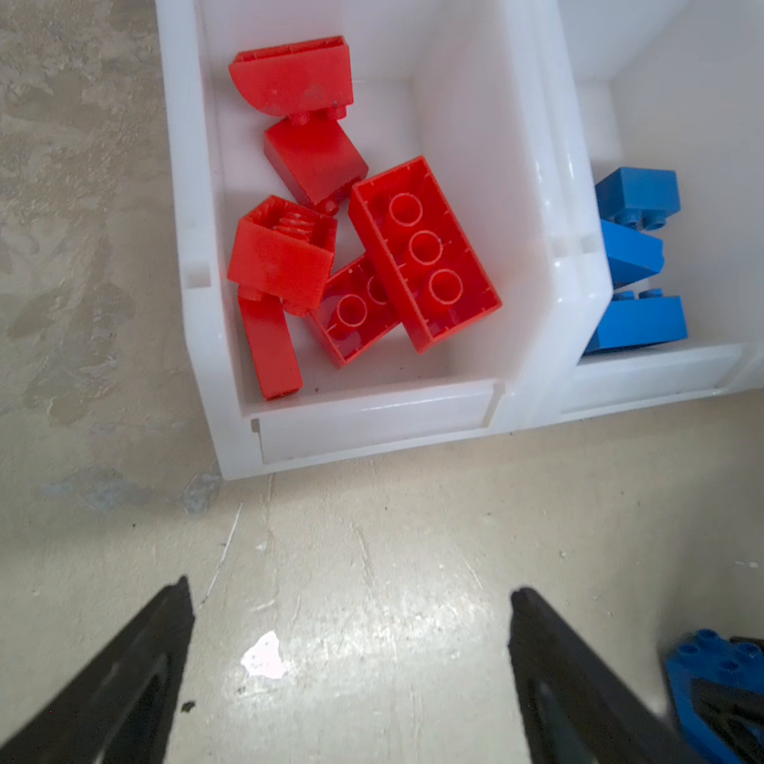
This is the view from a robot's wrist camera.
If the red lego near [438, 288] were shoved straight toward the blue brick near [638, 195], which way would it slide in the camera's view, left or right? Return JSON. -> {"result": "right"}
From the camera's view, which side of the blue brick near [638, 195] should you push, right or left, to slide it toward the red lego near [438, 288]? Return JSON. -> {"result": "right"}
